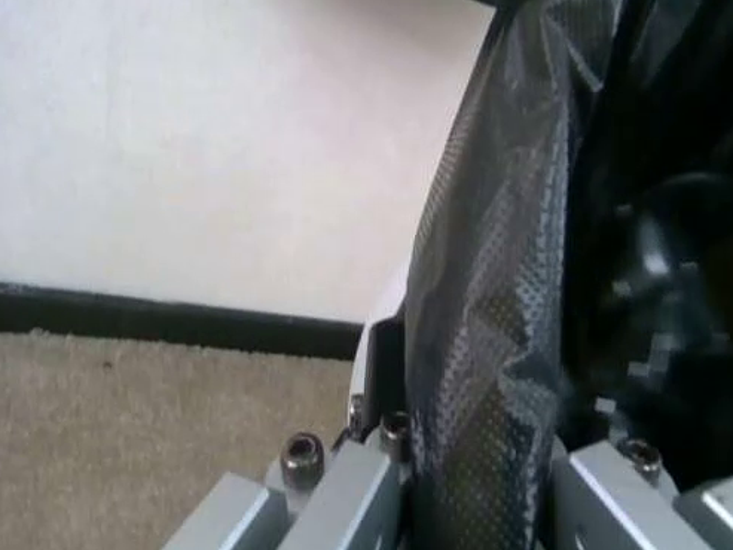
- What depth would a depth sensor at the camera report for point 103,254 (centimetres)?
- 53.5cm
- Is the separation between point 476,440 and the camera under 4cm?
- no
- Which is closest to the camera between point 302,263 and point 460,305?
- point 460,305
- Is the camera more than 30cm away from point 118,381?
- yes
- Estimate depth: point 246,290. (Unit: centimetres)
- 60.6cm
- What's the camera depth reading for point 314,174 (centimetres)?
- 53.5cm
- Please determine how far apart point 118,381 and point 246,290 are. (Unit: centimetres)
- 16.2cm
